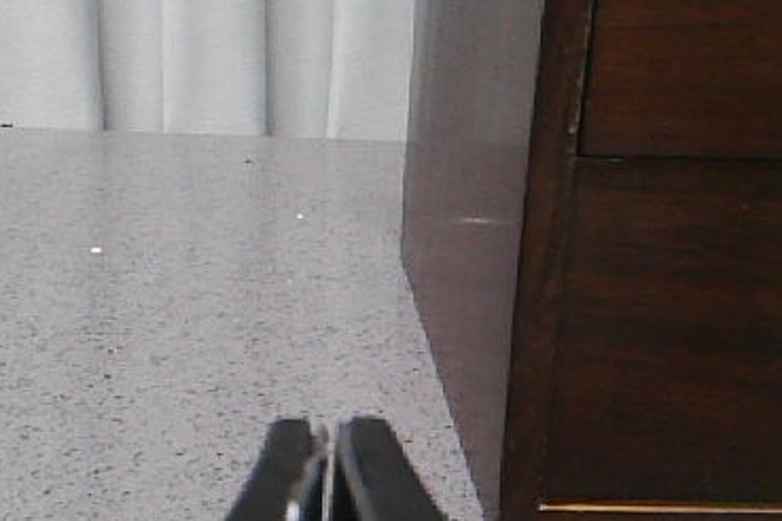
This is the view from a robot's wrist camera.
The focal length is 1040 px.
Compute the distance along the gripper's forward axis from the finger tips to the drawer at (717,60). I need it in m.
roughly 0.164m
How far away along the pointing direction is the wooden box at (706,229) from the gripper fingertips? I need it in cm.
roughly 16.0cm
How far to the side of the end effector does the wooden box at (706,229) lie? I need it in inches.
right by 4.1in
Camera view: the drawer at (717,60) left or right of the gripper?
right
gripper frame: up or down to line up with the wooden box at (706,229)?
down
